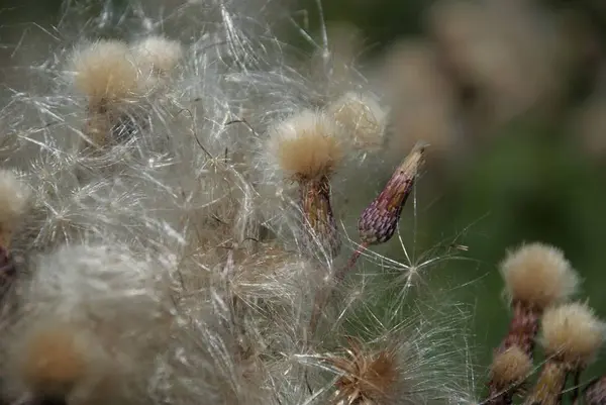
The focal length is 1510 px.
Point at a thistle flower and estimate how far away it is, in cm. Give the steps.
Pixel: (311, 170)
Edge pixels: (300, 113), (328, 254)
Size in the image = sqrt((328 - 300)^2 + (254 - 113)^2) = 144 px
Actual size: about 2.4 cm
Distance from the camera = focal length * actual size / size in the image = 1510 * 2.4 / 144 = 25.2 cm
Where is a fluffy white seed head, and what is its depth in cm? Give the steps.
Pixel: (56, 360)
Edge pixels: (8, 361), (109, 360)
Size in the image = sqrt((109 - 8)^2 + (361 - 360)^2) = 101 px
Actual size: about 1.4 cm
Distance from the camera = focal length * actual size / size in the image = 1510 * 1.4 / 101 = 20.9 cm
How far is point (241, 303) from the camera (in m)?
0.25
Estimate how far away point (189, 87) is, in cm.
27.8
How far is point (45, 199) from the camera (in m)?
0.25
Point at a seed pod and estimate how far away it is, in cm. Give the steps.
Pixel: (390, 201)
Edge pixels: (366, 243), (423, 143)
Size in the image = sqrt((423 - 366)^2 + (243 - 143)^2) = 115 px
Actual size: about 2.0 cm
Distance from the camera = focal length * actual size / size in the image = 1510 * 2.0 / 115 = 26.3 cm
